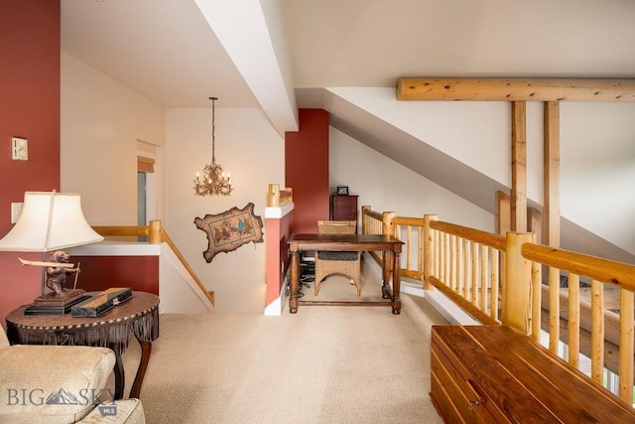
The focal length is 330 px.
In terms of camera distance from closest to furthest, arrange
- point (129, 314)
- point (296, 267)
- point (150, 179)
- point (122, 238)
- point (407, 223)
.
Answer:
1. point (129, 314)
2. point (296, 267)
3. point (407, 223)
4. point (122, 238)
5. point (150, 179)

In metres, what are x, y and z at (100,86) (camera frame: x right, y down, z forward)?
(-2.65, -1.53, 4.09)

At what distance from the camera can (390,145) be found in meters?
5.46

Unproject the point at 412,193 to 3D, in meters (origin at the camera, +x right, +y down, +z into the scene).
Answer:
(1.85, -0.37, 6.54)

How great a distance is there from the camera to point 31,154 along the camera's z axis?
2.06m

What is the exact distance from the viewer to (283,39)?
10.2ft

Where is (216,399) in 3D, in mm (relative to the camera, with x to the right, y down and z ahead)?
(-562, 1047, 1869)

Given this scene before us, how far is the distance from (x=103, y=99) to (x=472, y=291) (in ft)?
15.1

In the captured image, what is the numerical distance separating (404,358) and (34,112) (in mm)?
2866

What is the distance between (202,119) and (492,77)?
4.58 meters

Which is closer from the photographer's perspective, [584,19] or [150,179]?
[584,19]

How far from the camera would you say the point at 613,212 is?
4195 mm

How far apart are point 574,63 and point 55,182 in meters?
5.29

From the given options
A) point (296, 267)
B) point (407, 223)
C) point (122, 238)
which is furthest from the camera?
point (122, 238)

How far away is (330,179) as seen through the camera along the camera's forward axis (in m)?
6.54

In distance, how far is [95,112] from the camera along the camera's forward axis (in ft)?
13.1

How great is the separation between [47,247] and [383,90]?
156 inches

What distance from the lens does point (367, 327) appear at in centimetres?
285

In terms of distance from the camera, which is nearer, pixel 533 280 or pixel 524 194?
pixel 533 280

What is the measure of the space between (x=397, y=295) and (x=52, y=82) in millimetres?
3125

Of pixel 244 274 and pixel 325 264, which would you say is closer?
pixel 325 264

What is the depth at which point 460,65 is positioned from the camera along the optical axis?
4.03 metres

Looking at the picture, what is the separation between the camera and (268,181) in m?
6.00
